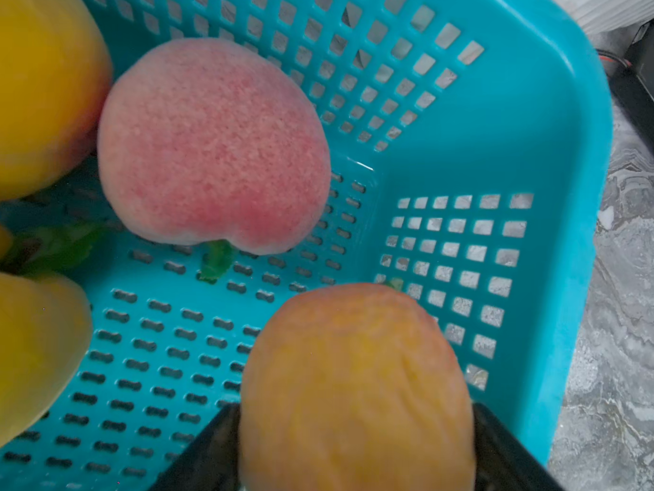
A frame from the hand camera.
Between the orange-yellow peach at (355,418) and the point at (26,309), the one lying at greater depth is the point at (26,309).
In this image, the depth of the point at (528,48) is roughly 3.9in.
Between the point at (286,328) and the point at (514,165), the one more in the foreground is the point at (286,328).
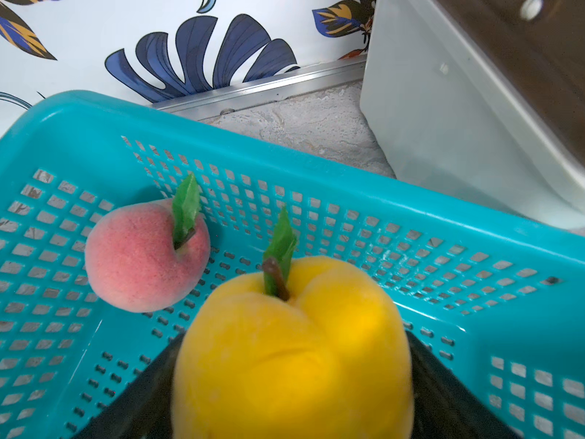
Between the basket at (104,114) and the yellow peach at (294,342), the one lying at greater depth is the basket.
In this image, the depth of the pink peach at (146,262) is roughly 5.8in.
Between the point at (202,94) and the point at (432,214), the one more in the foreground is the point at (432,214).
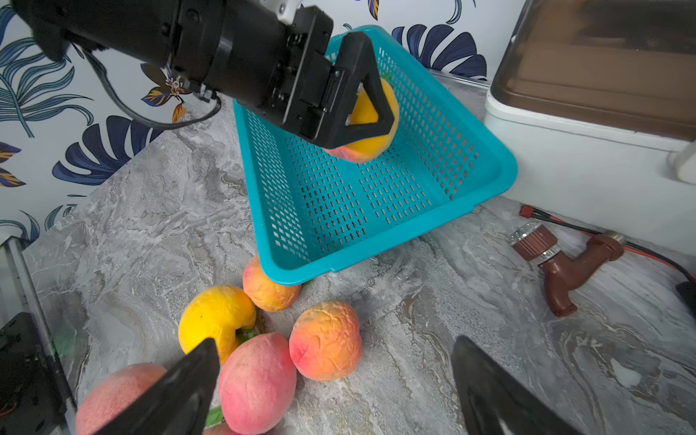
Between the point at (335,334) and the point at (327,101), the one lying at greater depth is the point at (335,334).
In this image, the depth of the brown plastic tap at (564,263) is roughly 9.9in.
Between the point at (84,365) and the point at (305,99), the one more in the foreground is the point at (305,99).
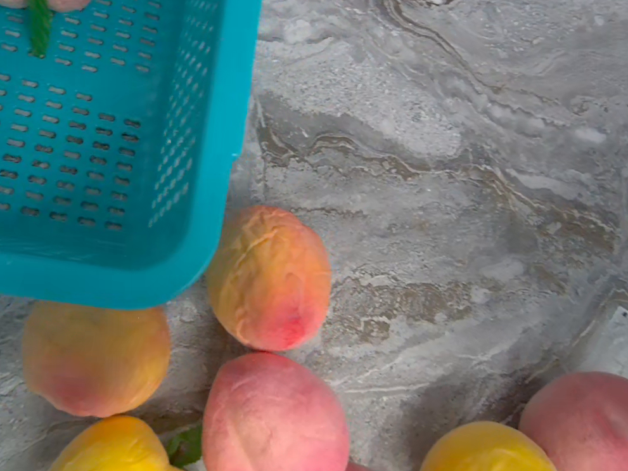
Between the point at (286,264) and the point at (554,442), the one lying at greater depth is the point at (554,442).
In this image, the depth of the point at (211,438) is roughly 7.6in.
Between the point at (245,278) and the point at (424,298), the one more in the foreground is the point at (245,278).
